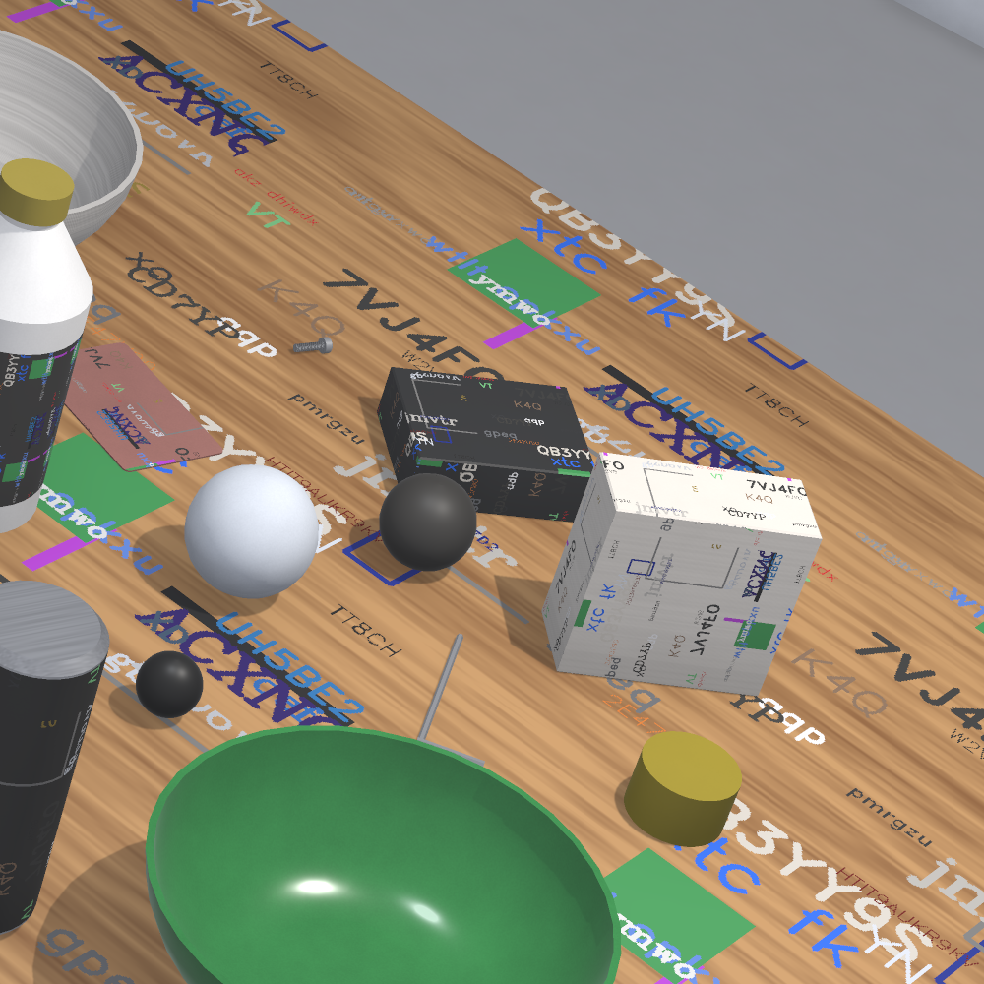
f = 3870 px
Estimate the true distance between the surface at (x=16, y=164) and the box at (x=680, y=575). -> approx 1 foot
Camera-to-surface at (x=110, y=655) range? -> Close to 5 feet.
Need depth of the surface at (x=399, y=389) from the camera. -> Around 6 feet.
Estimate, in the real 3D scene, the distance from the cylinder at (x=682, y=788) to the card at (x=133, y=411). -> Roughly 1 foot in a straight line.
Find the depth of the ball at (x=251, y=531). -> I'd estimate 5 feet.
